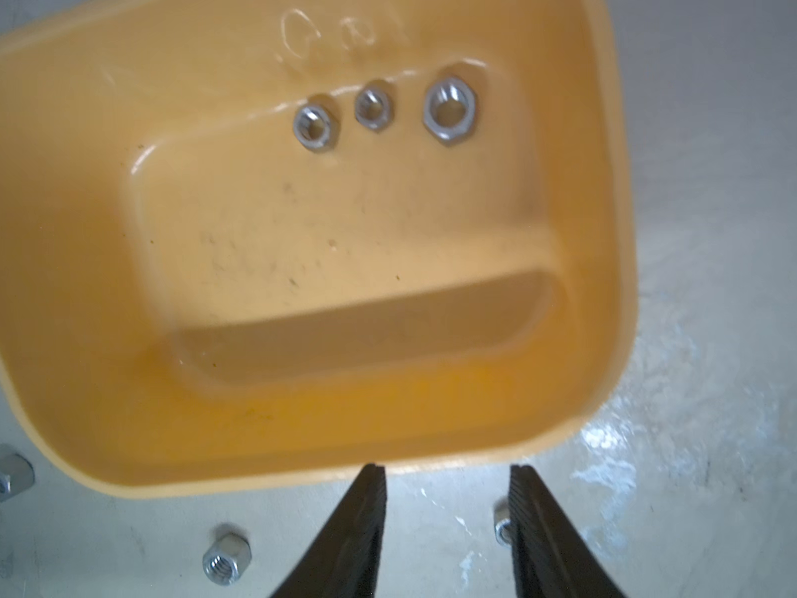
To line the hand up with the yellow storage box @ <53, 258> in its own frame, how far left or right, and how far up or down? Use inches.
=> left by 7.2 inches, then up by 1.3 inches
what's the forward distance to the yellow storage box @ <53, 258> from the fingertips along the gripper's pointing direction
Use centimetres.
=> 8.0 centimetres
